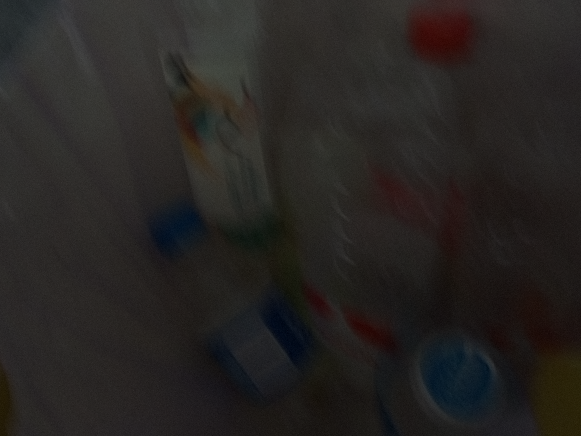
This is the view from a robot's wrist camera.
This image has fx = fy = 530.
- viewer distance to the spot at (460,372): 0.21 metres
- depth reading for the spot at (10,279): 0.21 metres
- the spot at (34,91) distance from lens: 0.23 metres
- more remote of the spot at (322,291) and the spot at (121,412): the spot at (322,291)
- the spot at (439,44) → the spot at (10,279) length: 0.22 metres
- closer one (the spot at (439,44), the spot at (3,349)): the spot at (3,349)
